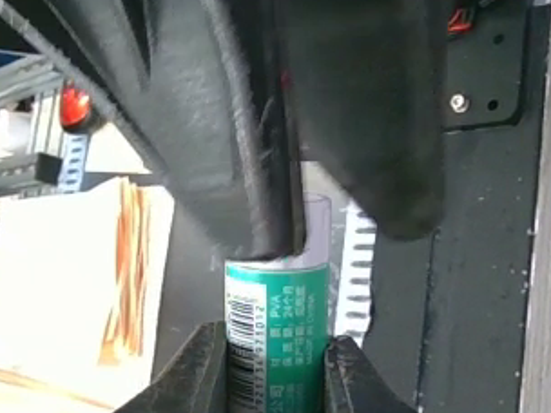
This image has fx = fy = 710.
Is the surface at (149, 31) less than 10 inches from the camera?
Yes.
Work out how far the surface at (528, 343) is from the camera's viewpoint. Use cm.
About 37.0 centimetres from the camera.
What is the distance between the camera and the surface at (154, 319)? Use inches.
Looks like 22.9 inches.
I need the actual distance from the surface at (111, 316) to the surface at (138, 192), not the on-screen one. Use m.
It comes to 0.109 metres.
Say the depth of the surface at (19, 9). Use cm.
Around 13.0 centimetres.
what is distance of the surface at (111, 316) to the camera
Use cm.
About 58.0 centimetres.
